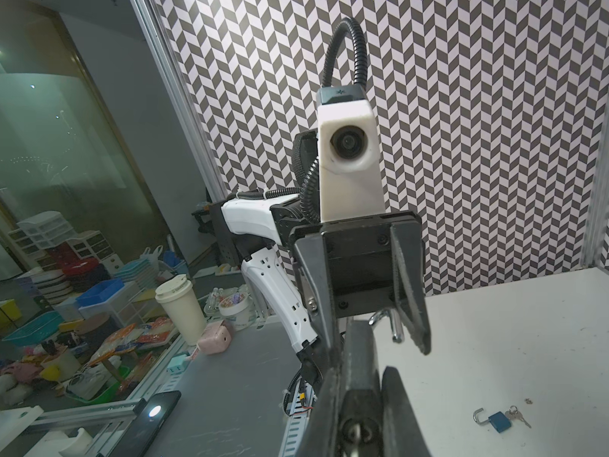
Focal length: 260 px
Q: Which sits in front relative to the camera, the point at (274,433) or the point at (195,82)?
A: The point at (274,433)
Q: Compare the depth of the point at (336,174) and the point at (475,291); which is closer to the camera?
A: The point at (336,174)
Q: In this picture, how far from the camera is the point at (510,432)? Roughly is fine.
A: Approx. 342 mm
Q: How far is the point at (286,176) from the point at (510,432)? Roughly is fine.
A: Approx. 691 mm
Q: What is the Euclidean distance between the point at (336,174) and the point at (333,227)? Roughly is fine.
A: Approx. 34 mm
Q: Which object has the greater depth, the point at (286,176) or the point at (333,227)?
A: The point at (286,176)
